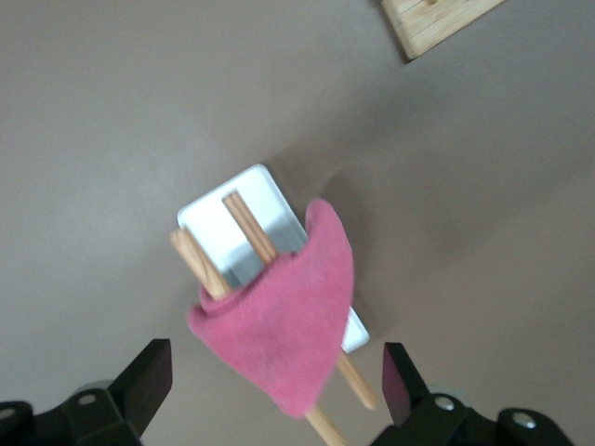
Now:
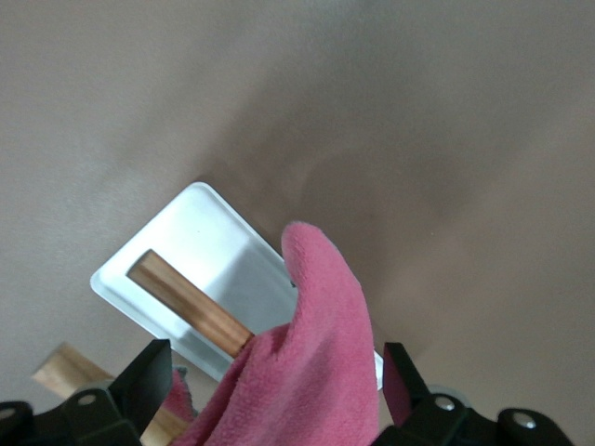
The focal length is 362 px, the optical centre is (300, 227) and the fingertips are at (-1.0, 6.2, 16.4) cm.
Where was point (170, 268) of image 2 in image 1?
[243, 203]
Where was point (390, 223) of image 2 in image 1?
[384, 220]
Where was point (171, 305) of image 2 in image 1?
[240, 222]
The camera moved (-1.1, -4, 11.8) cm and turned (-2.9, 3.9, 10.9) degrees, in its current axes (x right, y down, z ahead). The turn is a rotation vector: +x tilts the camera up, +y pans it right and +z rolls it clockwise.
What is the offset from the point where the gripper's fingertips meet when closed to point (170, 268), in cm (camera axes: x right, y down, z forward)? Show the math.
Same point in image 1: (243, 203)
Lens distortion: small
With the camera's turn undone = (243, 203) rotated by (2.9, -3.9, -10.9) degrees = (212, 198)
Shift in y = 198 - 268 = -70 px
Pixels from centre = 198 - 227 = -29 px
Depth = (focal length · move down - pixels from centre · move ahead) / shift = (362 · (-4) - (-29) · 11.8) / (-70) = (-1448 - (-342.2)) / (-70) = -1105.8 / (-70) = 15.8 cm
Right of the camera = (x - centre x) · depth / focal length = (170 - 300) · 15.8 / 362 = -5.7 cm
Down from the camera = (y - centre y) · depth / focal length = (268 - 227) · 15.8 / 362 = 1.8 cm
Offset = (right, down, depth) - fingertips = (-5.7, 1.8, 15.8) - (-1.0, 6.2, 16.4) = (-4.7, -4.4, -0.6) cm
Would closing now pinch that exact spot? no
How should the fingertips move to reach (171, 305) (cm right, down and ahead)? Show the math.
Same point in image 1: (240, 222)
Lens distortion: small
With the camera's turn undone = (240, 222) rotated by (2.9, -3.9, -10.9) degrees = (213, 218)
Shift in y = 218 - 305 = -87 px
Pixels from centre = 218 - 227 = -9 px
Depth = (focal length · move down - pixels from centre · move ahead) / shift = (362 · (-4) - (-9) · 11.8) / (-87) = (-1448 - (-106.2)) / (-87) = -1341.8 / (-87) = 15.4 cm
Right of the camera = (x - centre x) · depth / focal length = (171 - 300) · 15.4 / 362 = -5.5 cm
Down from the camera = (y - centre y) · depth / focal length = (305 - 227) · 15.4 / 362 = 3.3 cm
Offset = (right, down, depth) - fingertips = (-5.5, 3.3, 15.4) - (-1.0, 6.2, 16.4) = (-4.5, -2.9, -1.0) cm
Would closing now pinch that exact spot? no
